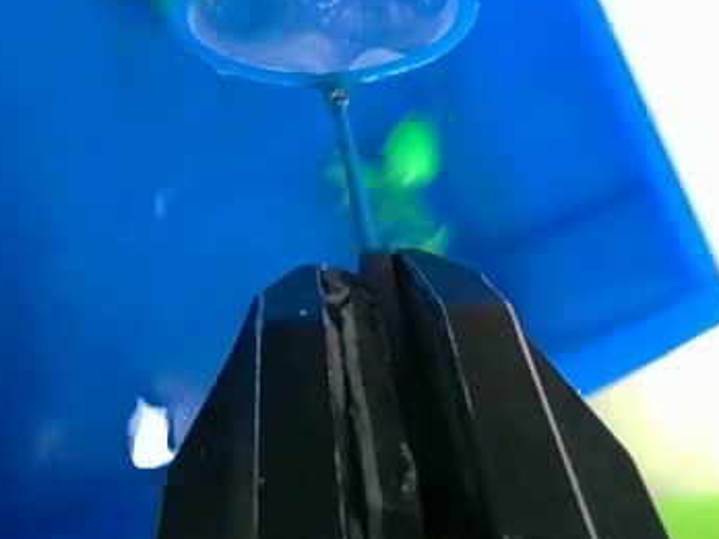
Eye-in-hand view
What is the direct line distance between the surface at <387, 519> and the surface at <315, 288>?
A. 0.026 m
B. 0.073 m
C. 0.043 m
A
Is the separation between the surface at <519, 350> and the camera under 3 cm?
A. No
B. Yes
A
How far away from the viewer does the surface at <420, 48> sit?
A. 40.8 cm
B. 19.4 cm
B
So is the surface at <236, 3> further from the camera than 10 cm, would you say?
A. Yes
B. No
A
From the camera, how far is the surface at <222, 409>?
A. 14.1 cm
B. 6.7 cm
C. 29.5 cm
B
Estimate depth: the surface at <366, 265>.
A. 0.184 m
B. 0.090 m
B
